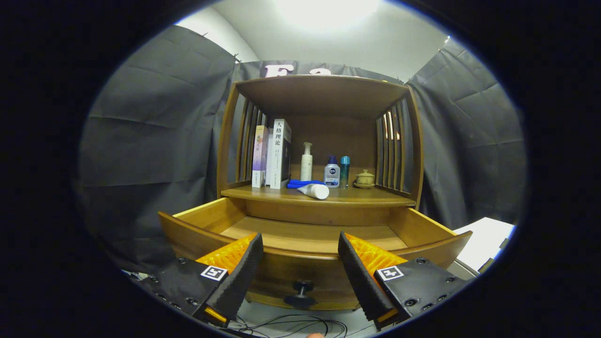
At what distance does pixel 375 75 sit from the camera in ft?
3.629

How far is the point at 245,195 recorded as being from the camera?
0.370 metres

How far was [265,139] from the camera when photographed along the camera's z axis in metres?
0.519

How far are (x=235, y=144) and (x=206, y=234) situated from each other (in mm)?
837

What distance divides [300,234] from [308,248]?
0.249 ft

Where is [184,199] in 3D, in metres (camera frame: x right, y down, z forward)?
(-0.670, 0.158, 0.662)

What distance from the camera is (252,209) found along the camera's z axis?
1.555 ft

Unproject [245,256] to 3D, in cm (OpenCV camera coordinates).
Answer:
(-4.3, 6.9, 9.3)

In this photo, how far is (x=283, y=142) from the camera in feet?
1.677

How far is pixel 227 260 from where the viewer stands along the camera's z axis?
83 mm

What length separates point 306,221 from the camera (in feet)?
1.493

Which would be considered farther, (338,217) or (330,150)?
(330,150)

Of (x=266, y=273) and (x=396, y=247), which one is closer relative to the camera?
(x=266, y=273)

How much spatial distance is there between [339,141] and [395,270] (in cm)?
68.5

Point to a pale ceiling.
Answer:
(328, 42)

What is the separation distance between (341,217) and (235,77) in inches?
55.13

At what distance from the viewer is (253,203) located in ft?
1.541

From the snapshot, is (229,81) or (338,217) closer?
(338,217)
